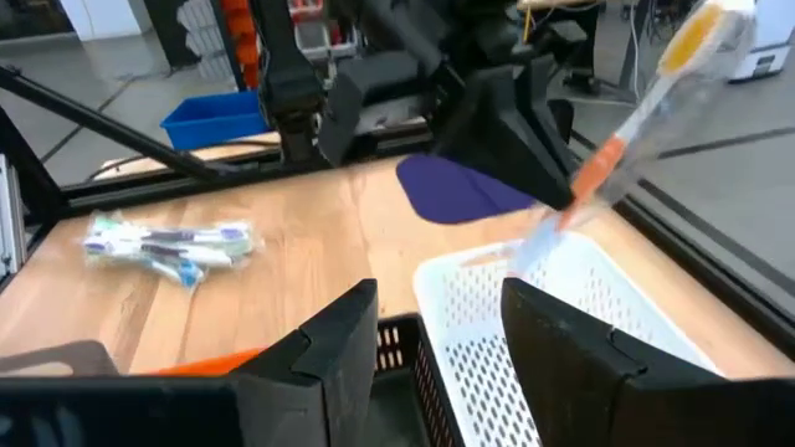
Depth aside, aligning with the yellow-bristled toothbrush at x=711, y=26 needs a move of 97 millimetres right and 72 millimetres up.
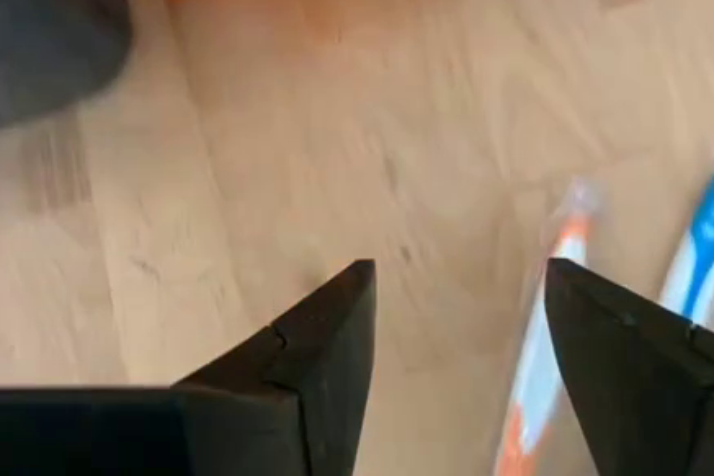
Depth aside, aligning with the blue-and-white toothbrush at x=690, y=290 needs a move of 66 millimetres right and 20 millimetres down.
